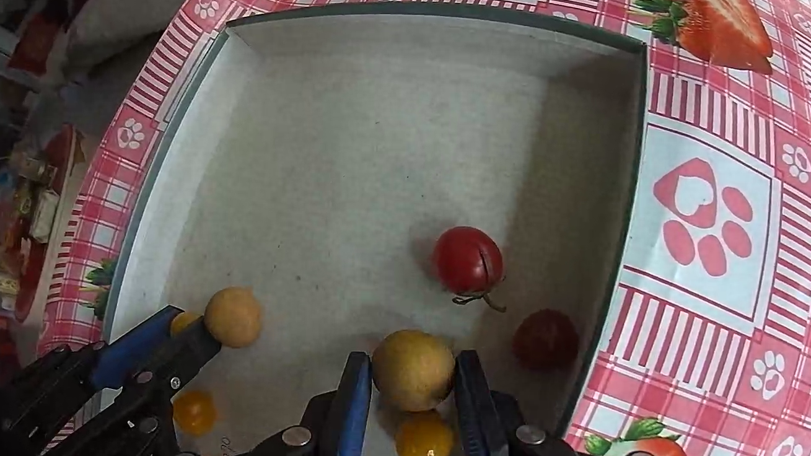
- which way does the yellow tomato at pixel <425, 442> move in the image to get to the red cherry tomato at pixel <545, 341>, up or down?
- Up.
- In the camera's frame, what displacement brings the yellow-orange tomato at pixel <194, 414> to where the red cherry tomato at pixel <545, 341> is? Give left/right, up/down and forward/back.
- 13.8 cm to the right, 4.4 cm up, 3.5 cm back.
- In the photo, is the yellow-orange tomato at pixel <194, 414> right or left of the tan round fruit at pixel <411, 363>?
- Left.
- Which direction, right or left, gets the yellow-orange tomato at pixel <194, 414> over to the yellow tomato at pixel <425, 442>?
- Right.
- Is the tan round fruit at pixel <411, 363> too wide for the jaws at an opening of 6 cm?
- No.
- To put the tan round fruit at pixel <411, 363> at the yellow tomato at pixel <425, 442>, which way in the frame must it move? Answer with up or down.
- Down.
